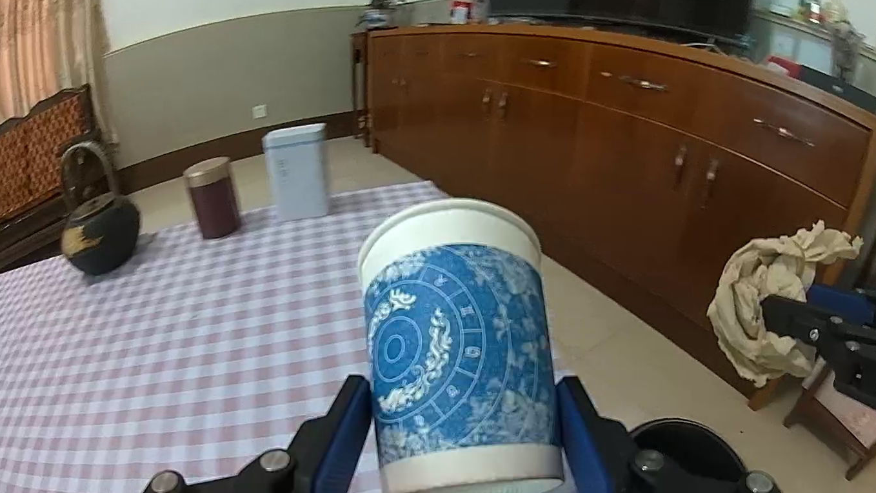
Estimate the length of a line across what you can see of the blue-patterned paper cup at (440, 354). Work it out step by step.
Physical span ≈ 5.3 cm
Endpoints: (369, 363), (550, 342)
Span in the image = √((550 − 369)² + (363 − 342)²) = 182 px
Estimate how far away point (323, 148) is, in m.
0.499
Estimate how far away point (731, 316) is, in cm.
15.4
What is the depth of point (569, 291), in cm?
119.8
